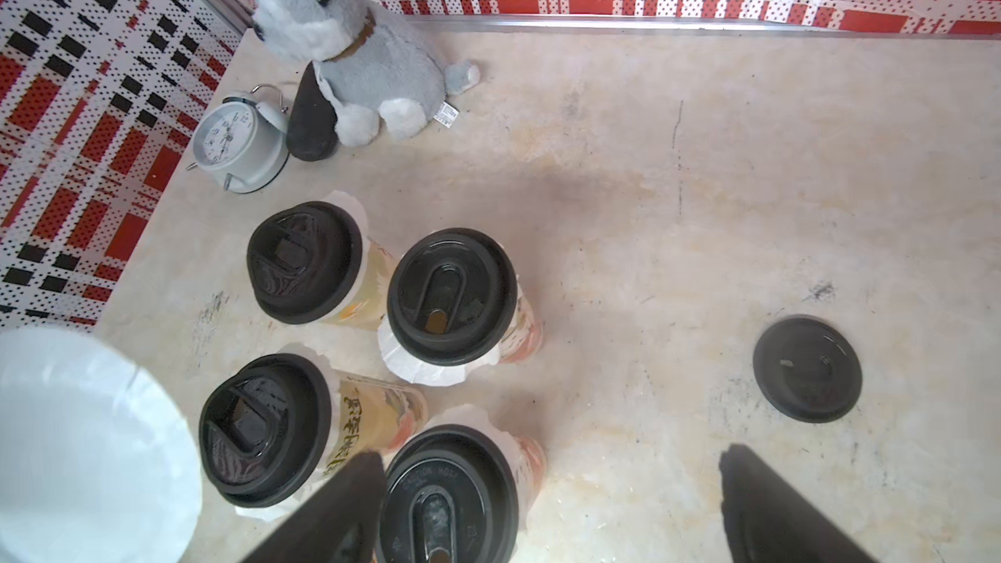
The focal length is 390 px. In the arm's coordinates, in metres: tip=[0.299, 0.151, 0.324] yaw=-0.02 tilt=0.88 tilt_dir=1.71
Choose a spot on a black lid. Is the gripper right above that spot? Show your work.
Black lid: at (453, 284)
Spot straight below the gripper: (604, 450)
Gap right in the image ~ -0.087 m
Gap up in the image ~ 0.096 m
Image right, in the arm's axes = (cos(yaw), sin(yaw)) = (cos(-0.02), sin(-0.02)) = (1.000, -0.020)
Image up, in the arm's axes = (-sin(yaw), cos(yaw)) = (0.020, 1.000)
Move = gap right * image right + gap up * image up = -0.087 * (1.000, -0.020) + 0.096 * (0.020, 1.000) = (-0.085, 0.098) m
Target = tip + move = (0.299, 0.151) + (-0.085, 0.098) = (0.214, 0.249) m
Distance to move = sqrt((-0.085)**2 + 0.098**2) = 0.130 m
Lined up (within 0.02 m)? 0.130 >= 0.02, so no
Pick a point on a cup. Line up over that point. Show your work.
Cup: at (464, 475)
Spot straight below the gripper: (604, 450)
Gap right in the image ~ -0.071 m
Gap up in the image ~ -0.010 m
Image right, in the arm's axes = (cos(yaw), sin(yaw)) = (cos(-0.02), sin(-0.02)) = (1.000, -0.020)
Image up, in the arm's axes = (-sin(yaw), cos(yaw)) = (0.020, 1.000)
Move = gap right * image right + gap up * image up = -0.071 * (1.000, -0.020) + (-0.010) * (0.020, 1.000) = (-0.071, -0.009) m
Target = tip + move = (0.299, 0.151) + (-0.071, -0.009) = (0.228, 0.142) m
Distance to move = sqrt((-0.071)**2 + (-0.009)**2) = 0.072 m
Lined up before the move (within 0.02 m)? 0.072 >= 0.02, so no
